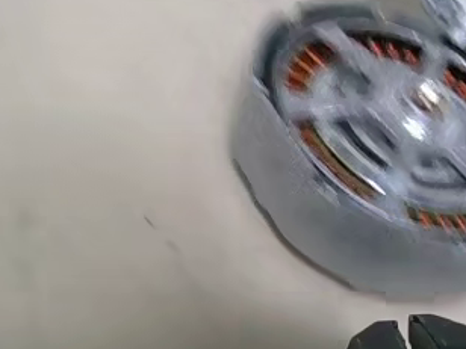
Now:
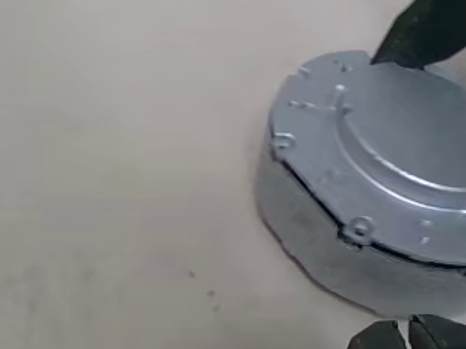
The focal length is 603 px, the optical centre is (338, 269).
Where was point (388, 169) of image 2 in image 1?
moved
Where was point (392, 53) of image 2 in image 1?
moved
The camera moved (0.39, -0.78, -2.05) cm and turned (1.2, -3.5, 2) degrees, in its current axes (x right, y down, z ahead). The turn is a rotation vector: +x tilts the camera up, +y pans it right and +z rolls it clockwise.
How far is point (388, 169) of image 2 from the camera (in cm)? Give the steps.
Match in image 1: it moved, so can't triangulate
Depth by eye: about 15.6 cm
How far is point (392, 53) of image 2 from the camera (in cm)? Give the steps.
Match in image 1: it moved, so can't triangulate
Depth by eye: about 18.2 cm
